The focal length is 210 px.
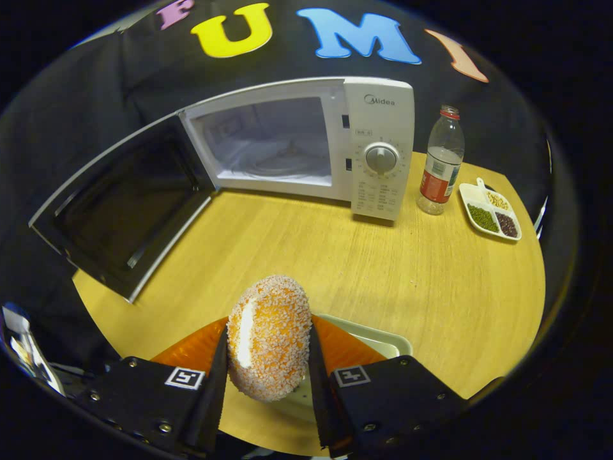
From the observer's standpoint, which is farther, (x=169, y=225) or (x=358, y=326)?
(x=169, y=225)

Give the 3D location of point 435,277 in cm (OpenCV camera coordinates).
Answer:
(19.4, 7.5, 25.1)

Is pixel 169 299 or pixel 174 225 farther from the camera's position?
pixel 174 225

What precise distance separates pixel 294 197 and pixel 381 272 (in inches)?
9.22

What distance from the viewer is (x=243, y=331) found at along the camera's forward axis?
10.0 cm

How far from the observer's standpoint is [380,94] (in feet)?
0.56

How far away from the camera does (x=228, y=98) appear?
9.15 inches

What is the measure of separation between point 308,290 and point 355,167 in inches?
7.82

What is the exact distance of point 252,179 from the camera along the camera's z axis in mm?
386

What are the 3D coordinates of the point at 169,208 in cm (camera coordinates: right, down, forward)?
(-24.9, -4.7, 31.4)

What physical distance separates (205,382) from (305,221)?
314 mm

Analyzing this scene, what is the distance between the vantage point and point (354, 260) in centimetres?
28.8

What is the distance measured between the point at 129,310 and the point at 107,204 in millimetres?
214

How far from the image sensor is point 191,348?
8.0 cm

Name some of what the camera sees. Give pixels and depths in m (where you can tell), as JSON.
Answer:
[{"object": "microwave oven", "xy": [305, 140]}, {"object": "pale tray", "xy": [368, 335], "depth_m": 0.203}, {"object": "plastic bottle", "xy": [440, 163]}, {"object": "wooden tabletop", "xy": [368, 268], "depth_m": 0.276}]

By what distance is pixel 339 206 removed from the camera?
373 millimetres

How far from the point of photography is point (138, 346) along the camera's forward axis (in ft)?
0.60
